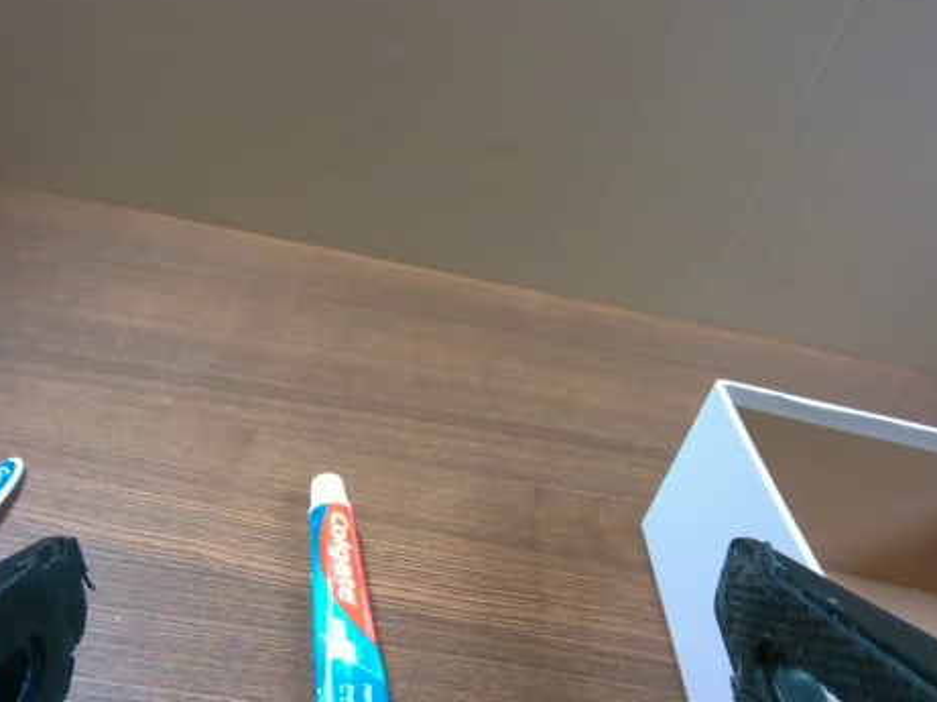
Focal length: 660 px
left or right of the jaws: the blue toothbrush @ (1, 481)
left

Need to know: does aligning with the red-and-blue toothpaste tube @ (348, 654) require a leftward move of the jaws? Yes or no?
yes

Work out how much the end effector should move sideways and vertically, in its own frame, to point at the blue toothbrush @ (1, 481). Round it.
left by 0.19 metres, then down by 0.12 metres

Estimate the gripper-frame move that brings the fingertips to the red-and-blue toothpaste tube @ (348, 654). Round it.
left by 0.02 metres, then down by 0.15 metres, then forward by 0.10 metres

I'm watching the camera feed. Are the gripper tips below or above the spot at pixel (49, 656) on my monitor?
above

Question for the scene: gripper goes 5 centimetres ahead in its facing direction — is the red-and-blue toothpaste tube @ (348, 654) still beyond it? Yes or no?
yes

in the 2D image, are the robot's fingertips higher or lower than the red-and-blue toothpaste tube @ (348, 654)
higher

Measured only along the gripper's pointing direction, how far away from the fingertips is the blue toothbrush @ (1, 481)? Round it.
roughly 0.17 metres

